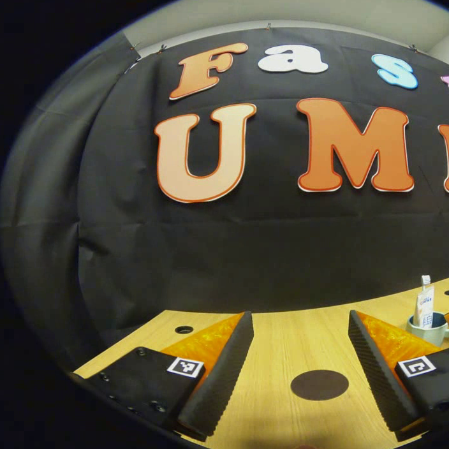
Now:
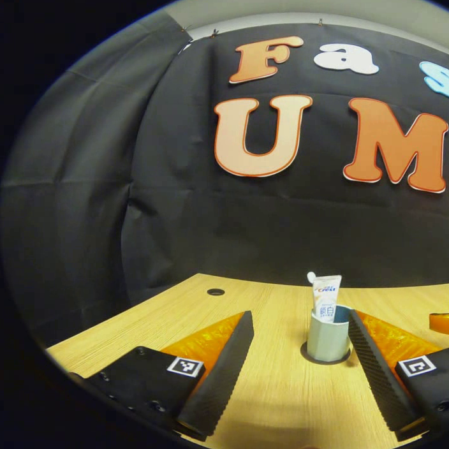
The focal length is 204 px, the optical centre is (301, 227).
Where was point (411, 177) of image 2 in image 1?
[374, 179]
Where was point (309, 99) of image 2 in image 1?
[252, 107]
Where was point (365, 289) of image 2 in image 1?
[344, 306]
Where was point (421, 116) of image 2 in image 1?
[377, 111]
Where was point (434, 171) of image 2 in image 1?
[399, 168]
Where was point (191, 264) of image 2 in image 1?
[154, 303]
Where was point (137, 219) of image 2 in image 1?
[91, 260]
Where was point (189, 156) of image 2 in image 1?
[135, 186]
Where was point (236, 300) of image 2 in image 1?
hidden
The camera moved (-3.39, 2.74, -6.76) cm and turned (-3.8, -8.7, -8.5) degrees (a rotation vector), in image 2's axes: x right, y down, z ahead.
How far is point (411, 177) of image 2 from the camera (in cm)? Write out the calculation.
Same point in image 1: (374, 179)
Lens distortion: too large to triangulate
Depth ≈ 61.0 cm
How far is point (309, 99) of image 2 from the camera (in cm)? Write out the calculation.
Same point in image 1: (252, 107)
Lens distortion: too large to triangulate
Depth ≈ 57.7 cm
